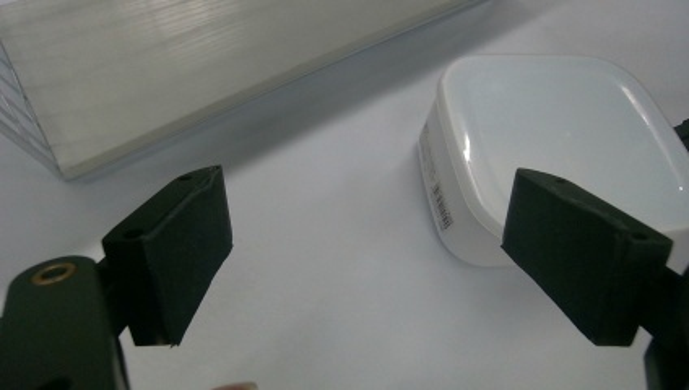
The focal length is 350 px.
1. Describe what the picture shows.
Two dark gripper fingers are open above a white surface, with a rounded white lidded container on the right and a pale grey panel with wire-like lines along one end at the top left.
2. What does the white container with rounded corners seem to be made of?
Glossy plastic
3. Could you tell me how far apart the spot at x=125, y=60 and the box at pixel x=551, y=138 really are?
Somewhere around 26.7 cm.
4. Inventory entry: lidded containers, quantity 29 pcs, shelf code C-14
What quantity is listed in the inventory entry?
29 pcs
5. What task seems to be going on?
Possibly reaching for an object to grasp
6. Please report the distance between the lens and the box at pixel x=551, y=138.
17.6 cm or so.
